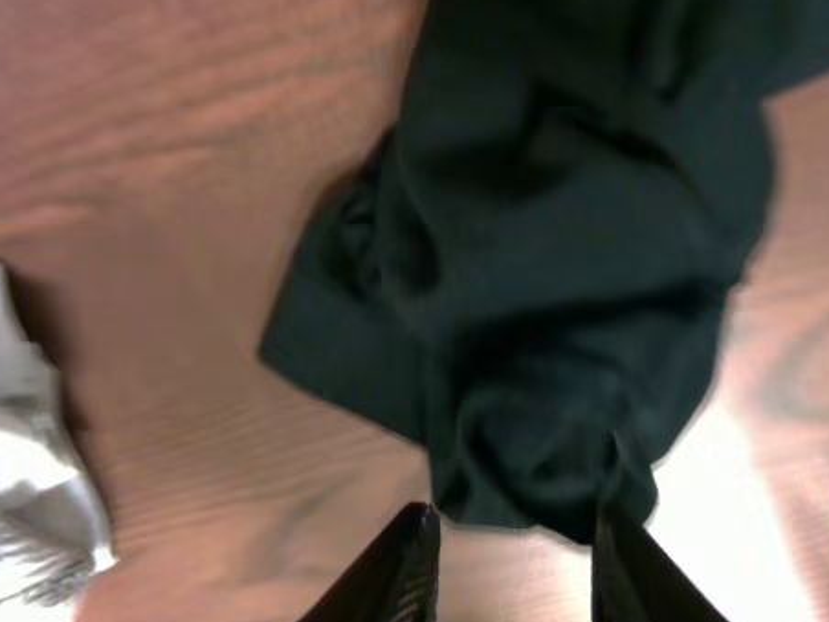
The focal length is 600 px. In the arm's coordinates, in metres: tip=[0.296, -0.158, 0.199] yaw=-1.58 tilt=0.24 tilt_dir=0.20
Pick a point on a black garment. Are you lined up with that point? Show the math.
Black garment: at (518, 270)
Going straight down, the gripper lands at: (521, 309)
Error right in the image ≈ -0.001 m
Error up in the image ≈ 0.017 m
Image right, in the arm's axes = (cos(yaw), sin(yaw)) = (cos(-1.58), sin(-1.58)) = (-0.009, -1.000)
Image up, in the arm's axes = (-sin(yaw), cos(yaw)) = (1.000, -0.009)
Move = error right × image right + error up × image up = -0.001 × (-0.009, -1.000) + 0.017 × (1.000, -0.009) = (0.017, 0.001) m
New position = tip + move = (0.296, -0.158) + (0.017, 0.001) = (0.313, -0.157) m
Distance to move = √(0.017² + 0.001²) = 0.017 m
Lined up (within 0.02 m)? 0.017 < 0.02, so yes
